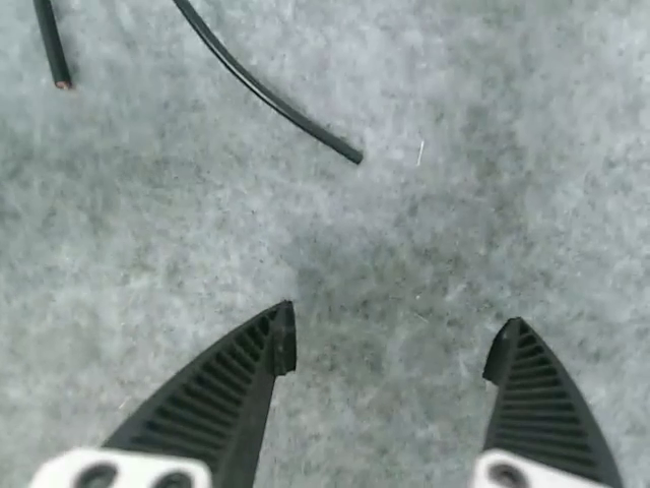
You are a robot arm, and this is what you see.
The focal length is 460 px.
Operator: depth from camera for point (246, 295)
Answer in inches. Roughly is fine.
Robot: 5 inches
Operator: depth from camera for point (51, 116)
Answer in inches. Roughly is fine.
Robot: 5 inches
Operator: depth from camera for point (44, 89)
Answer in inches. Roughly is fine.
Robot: 5 inches
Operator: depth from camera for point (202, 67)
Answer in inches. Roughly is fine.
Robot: 5 inches
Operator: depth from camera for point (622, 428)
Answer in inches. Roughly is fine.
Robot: 6 inches
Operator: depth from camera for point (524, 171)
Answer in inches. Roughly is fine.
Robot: 6 inches
